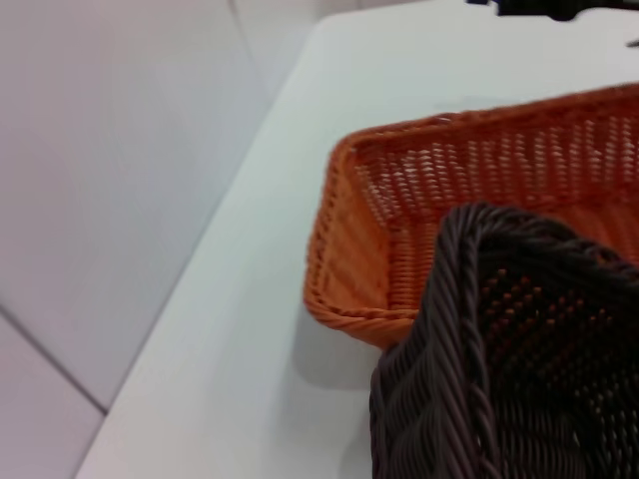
please estimate depth for the orange basket at [399, 200]
[metres]
Answer:
The depth is 0.557 meters.
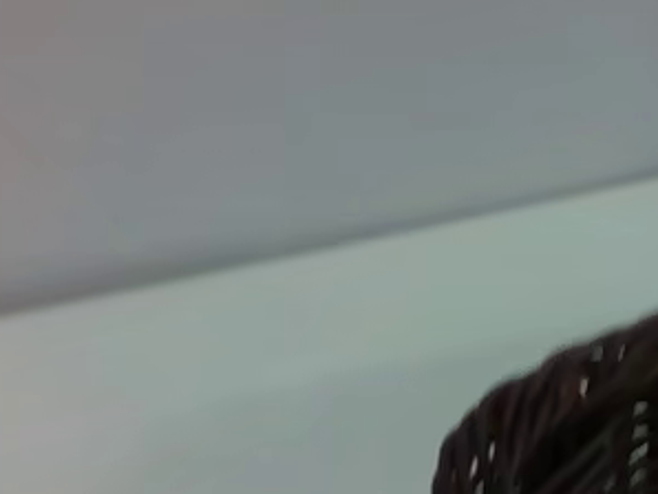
please estimate depth for pixel [9, 43]
[metres]
Answer:
The depth is 0.418 meters.
